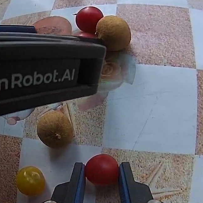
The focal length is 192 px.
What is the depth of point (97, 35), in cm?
13.0
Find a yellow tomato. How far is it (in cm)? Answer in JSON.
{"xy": [30, 180], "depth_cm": 12.2}
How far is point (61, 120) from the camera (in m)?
0.12
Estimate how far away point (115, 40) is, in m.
0.13
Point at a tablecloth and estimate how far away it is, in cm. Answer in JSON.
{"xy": [167, 101], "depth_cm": 13.0}
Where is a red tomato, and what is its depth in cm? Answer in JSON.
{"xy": [102, 169], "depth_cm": 11.3}
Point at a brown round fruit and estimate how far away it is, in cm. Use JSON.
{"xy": [55, 129], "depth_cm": 12.1}
